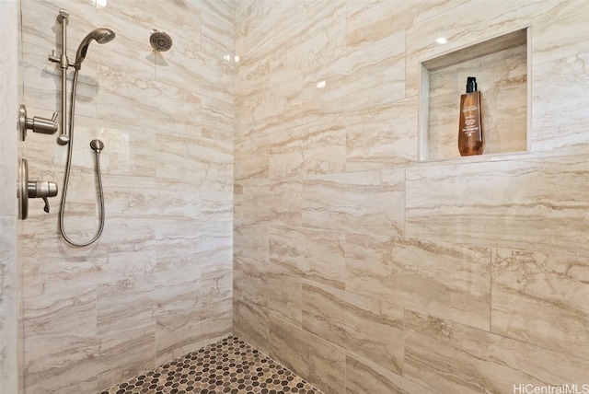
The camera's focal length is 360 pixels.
Q: Is the distance from the camera to the bronze pump bottle near [470, 121] smaller than the distance from the camera to the shower hose near [68, 178]? Yes or no?
A: Yes.
Q: Compare the depth of the spot at pixel [467, 63] and the spot at pixel [99, 260]; which is closer to the camera? Reply in plain English.
A: Looking at the spot at pixel [467, 63] and the spot at pixel [99, 260], what sits nearer the lens is the spot at pixel [467, 63].
Q: what is distance of the recessed niche near [494, 89] to the camera
In cm, please. Reply in plain English.
A: In this image, the depth of the recessed niche near [494, 89] is roughly 128 cm.
